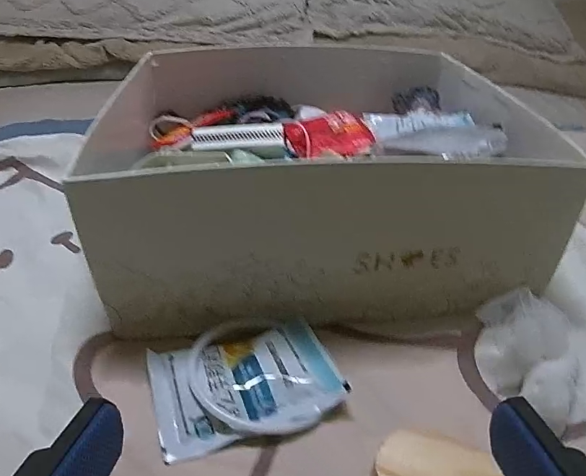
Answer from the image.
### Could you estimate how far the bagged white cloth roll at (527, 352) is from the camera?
210 mm

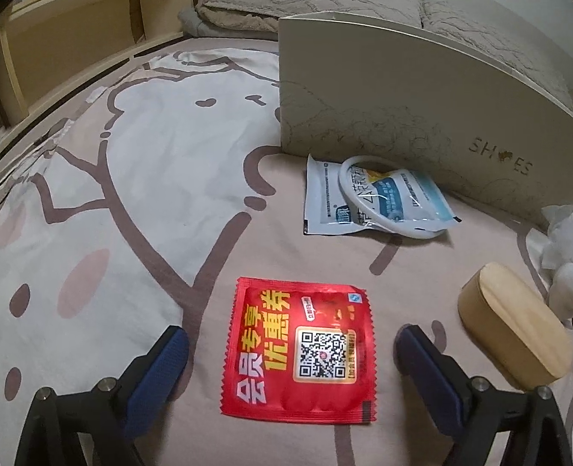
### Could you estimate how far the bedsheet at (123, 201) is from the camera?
164 mm

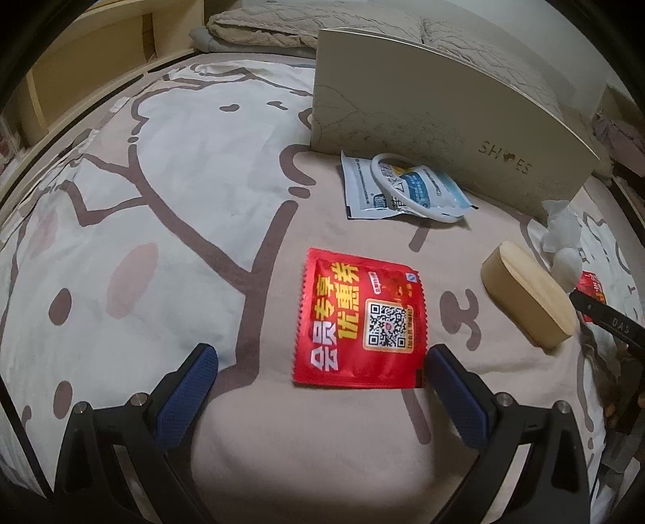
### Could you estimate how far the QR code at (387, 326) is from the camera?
107 mm

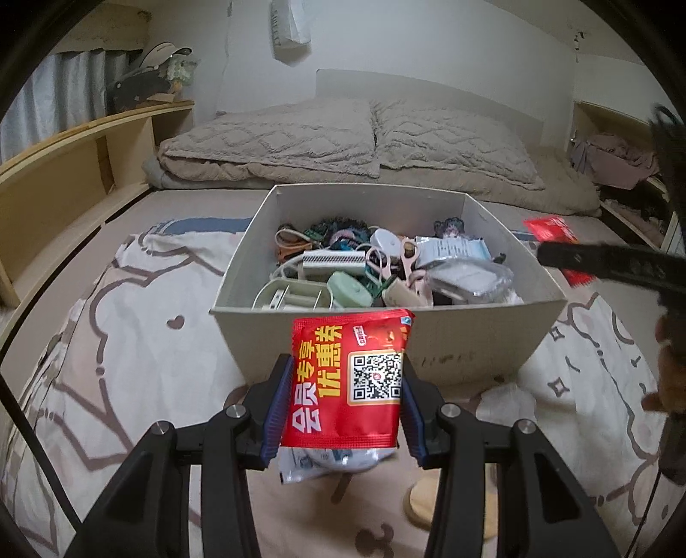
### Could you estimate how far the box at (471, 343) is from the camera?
199 mm

